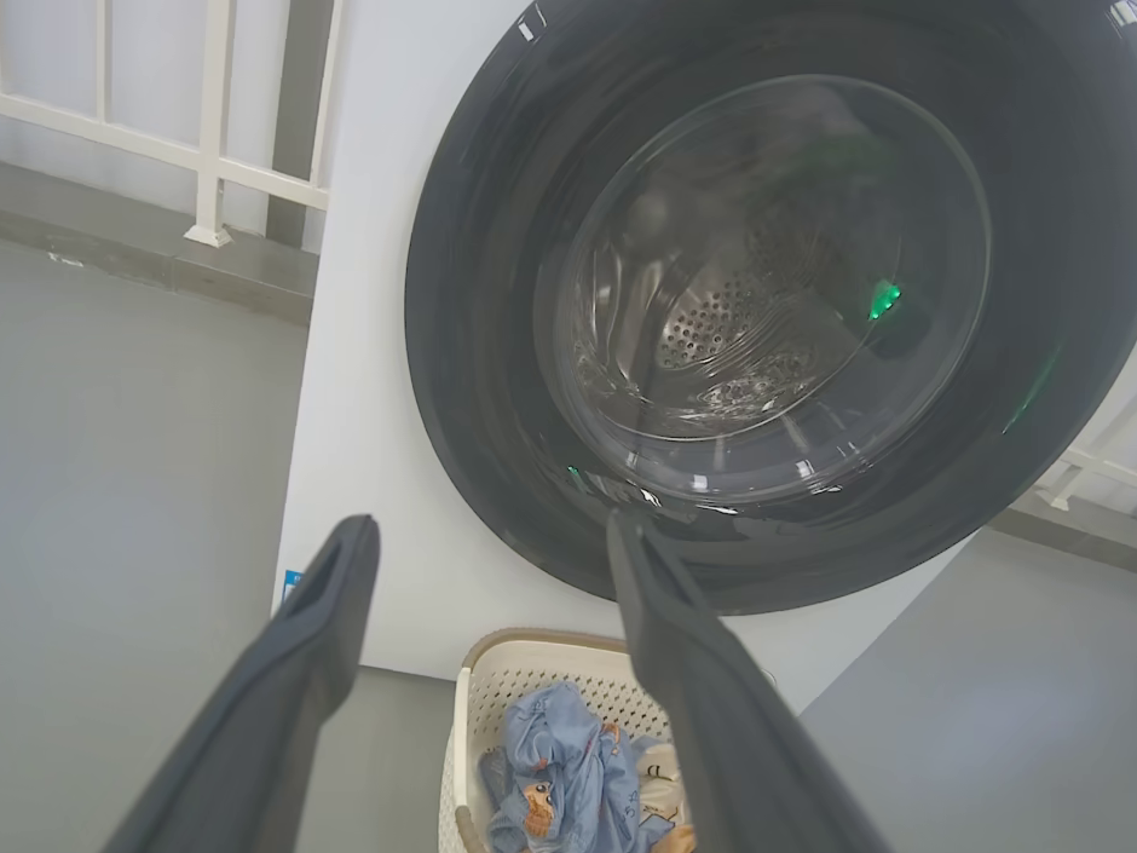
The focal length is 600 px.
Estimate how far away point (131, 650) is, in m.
0.541
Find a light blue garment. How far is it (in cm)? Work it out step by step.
Pixel: (565, 754)
Edges: (482, 776), (636, 776)
Size in the image = 636 - 482 = 154 px
Physical size: about 13.5 cm
Distance = focal length * physical size / size in the image = 600 * 13.5 / 154 = 52.6 cm
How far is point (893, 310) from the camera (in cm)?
44.0
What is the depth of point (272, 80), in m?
1.039
